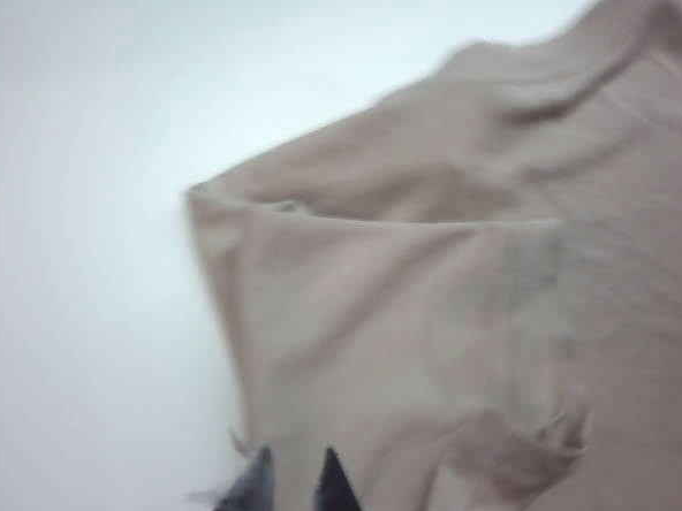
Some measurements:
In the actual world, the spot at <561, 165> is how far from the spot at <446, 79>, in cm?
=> roughly 7.9 centimeters
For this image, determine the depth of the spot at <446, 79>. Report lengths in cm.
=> roughly 29.5 centimeters
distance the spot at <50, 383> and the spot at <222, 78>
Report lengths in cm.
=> roughly 18.1 centimeters
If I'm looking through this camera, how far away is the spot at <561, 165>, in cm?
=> roughly 28.5 centimeters
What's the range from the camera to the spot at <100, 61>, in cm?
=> roughly 29.5 centimeters
